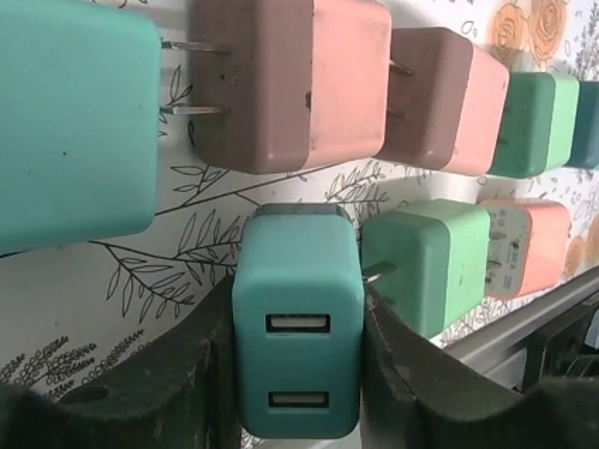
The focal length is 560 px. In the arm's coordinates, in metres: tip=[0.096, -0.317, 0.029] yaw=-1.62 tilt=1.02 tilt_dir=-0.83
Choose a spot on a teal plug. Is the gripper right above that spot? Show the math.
Teal plug: pixel (297, 304)
Going straight down, the gripper lands at: (257, 277)
Gap right in the picture ≈ -0.031 m, ignoring height (the point only appears right of the landing spot because of the viewpoint)
Gap up in the picture ≈ 0.013 m, ignoring height (the point only appears below the landing spot because of the viewpoint)
Picture right, in the arm's axes = (cos(yaw), sin(yaw)) = (cos(-1.62), sin(-1.62)) = (-0.049, -0.999)
Picture up, in the arm's axes = (-sin(yaw), cos(yaw)) = (0.999, -0.049)
Move = gap right × picture right + gap up × picture up = -0.031 × (-0.049, -0.999) + 0.013 × (0.999, -0.049) = (0.015, 0.030) m
Target = tip + move = (0.096, -0.317) + (0.015, 0.030) = (0.111, -0.287) m
Length of the move = √(0.015² + 0.030²) = 0.034 m
Lined up (within 0.02 m)? 0.034 ≥ 0.02, so no
